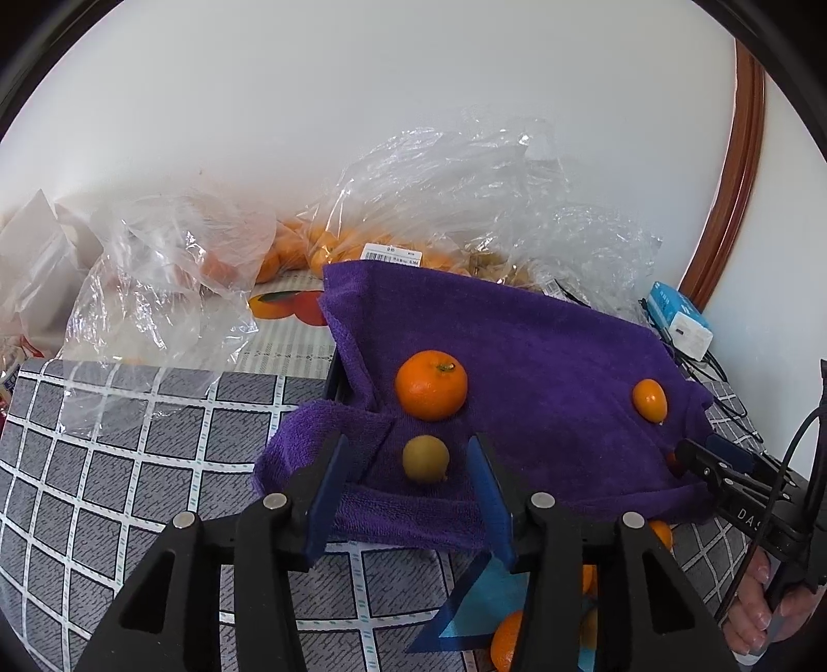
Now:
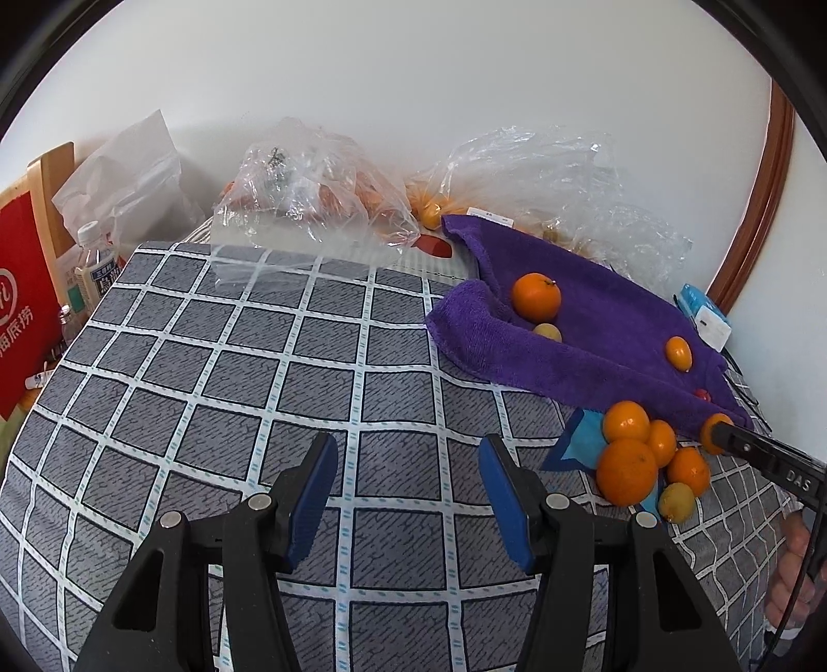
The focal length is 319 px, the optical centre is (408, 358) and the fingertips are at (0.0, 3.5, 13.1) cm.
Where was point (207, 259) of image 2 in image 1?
[66, 385]
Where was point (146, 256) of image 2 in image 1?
[25, 382]
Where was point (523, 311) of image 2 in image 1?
[410, 412]
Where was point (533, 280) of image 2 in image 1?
[420, 367]
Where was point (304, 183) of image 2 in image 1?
[160, 261]
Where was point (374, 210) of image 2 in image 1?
[227, 283]
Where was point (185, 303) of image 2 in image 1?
[53, 445]
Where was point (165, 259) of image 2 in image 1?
[37, 386]
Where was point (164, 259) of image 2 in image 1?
[37, 386]
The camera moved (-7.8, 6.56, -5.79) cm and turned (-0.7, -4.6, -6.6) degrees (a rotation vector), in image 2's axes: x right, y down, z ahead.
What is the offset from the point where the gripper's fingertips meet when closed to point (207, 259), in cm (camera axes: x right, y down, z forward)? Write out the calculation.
In image 1: (66, 385)
Lens distortion: too large to triangulate
Depth by eye ≈ 19.9 cm
Right of the camera ≈ -15.4 cm
Down from the camera ≈ -7.5 cm
From the fingertips = (right, down, depth) - fingertips = (-15.4, -7.5, 19.9) - (0.0, 3.5, 13.1) = (-15.4, -11.0, 6.8) cm
Between the fingers? no
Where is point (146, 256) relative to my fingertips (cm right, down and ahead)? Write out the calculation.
In image 1: (25, 382)
Lens distortion: too large to triangulate
Depth by eye ≈ 18.2 cm
Right of the camera ≈ -21.2 cm
Down from the camera ≈ -8.2 cm
From the fingertips = (right, down, depth) - fingertips = (-21.2, -8.2, 18.2) - (0.0, 3.5, 13.1) = (-21.2, -11.7, 5.1) cm
Between the fingers? no
